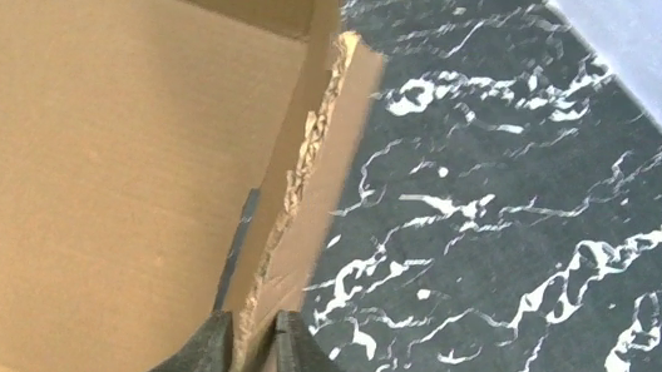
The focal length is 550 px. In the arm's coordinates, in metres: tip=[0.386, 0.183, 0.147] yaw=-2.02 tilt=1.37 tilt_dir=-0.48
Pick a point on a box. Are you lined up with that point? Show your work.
Box: at (26, 109)
Spot straight below the gripper: (251, 322)
Gap right in the image ≈ -0.088 m
Gap up in the image ≈ 0.104 m
Image right, in the arm's axes = (cos(yaw), sin(yaw)) = (cos(-2.02), sin(-2.02)) = (-0.434, -0.901)
Image up, in the arm's axes = (-sin(yaw), cos(yaw)) = (0.901, -0.434)
Move = gap right · image right + gap up · image up = -0.088 · (-0.434, -0.901) + 0.104 · (0.901, -0.434) = (0.132, 0.034) m
Target = tip + move = (0.386, 0.183) + (0.132, 0.034) = (0.518, 0.217) m
Length of the move = √(0.132² + 0.034²) = 0.136 m
Lined up (within 0.02 m)? 0.136 ≥ 0.02, so no
